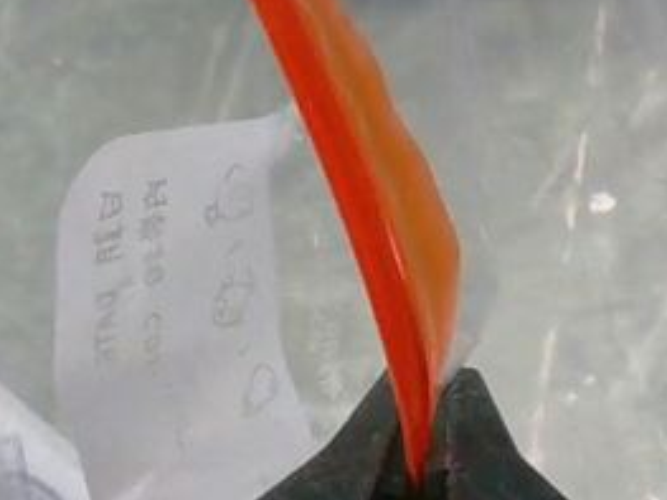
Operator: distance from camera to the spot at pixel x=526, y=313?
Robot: 33.8 cm
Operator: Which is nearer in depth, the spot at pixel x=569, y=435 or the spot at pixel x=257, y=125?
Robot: The spot at pixel x=569, y=435
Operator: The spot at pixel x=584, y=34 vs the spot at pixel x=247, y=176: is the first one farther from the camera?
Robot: Nope
